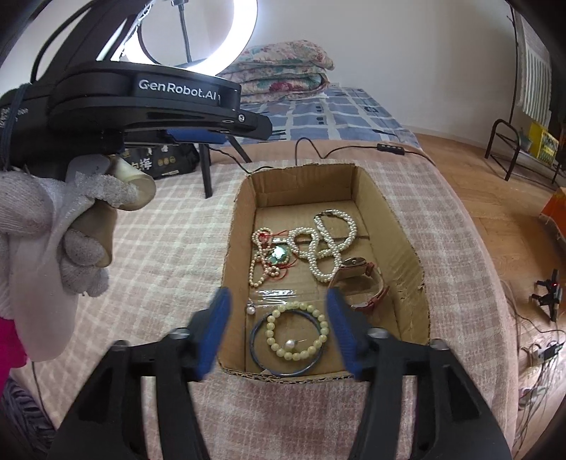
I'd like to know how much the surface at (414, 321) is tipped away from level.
88 deg.
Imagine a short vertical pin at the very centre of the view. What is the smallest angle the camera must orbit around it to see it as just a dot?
45 deg.
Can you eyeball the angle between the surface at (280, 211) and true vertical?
87 deg.
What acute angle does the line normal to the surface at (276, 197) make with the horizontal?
14 deg.
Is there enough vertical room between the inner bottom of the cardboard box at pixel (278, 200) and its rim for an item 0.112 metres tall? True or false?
False.
